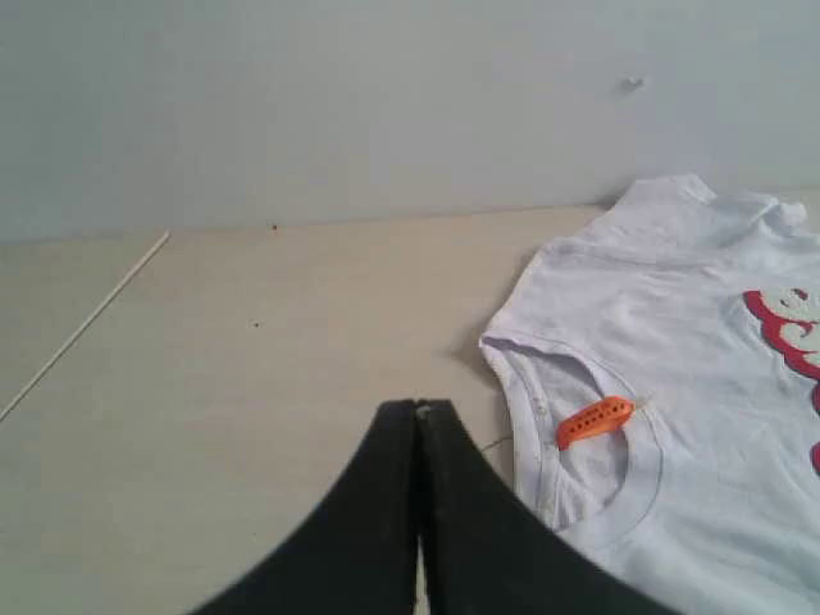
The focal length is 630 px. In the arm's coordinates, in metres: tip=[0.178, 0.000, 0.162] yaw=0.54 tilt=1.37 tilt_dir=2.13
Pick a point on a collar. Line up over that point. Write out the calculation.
Collar: pixel (523, 417)
Spot straight below the gripper: below the picture
Offset right in the picture: about 0.057 m
Offset up in the picture: about 0.216 m
Picture right, in the arm's axes = (cos(yaw), sin(yaw)) = (cos(0.54), sin(0.54)) = (0.858, 0.514)
Picture up, in the arm's axes = (-sin(yaw), cos(yaw)) = (-0.514, 0.858)
Move = offset right * picture right + offset up * picture up = 0.057 * (0.858, 0.514) + 0.216 * (-0.514, 0.858) = (-0.062, 0.215) m
Target = tip + move = (0.178, 0.000) + (-0.062, 0.215) = (0.116, 0.215) m
Distance to move = sqrt((-0.062)^2 + 0.215^2) = 0.224 m
Lined up already (within 0.02 m)? 0.224 >= 0.02, so no
